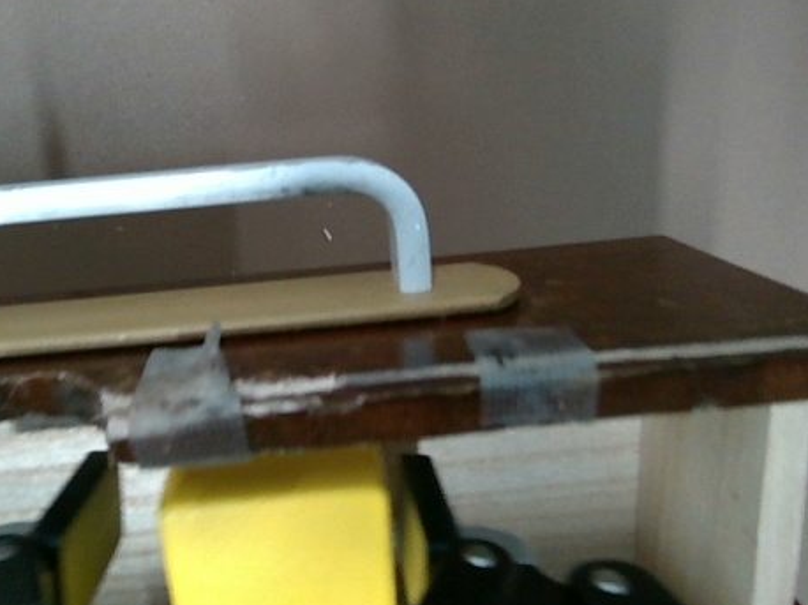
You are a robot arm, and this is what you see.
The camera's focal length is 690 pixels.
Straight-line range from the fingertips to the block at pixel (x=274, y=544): 2 cm.
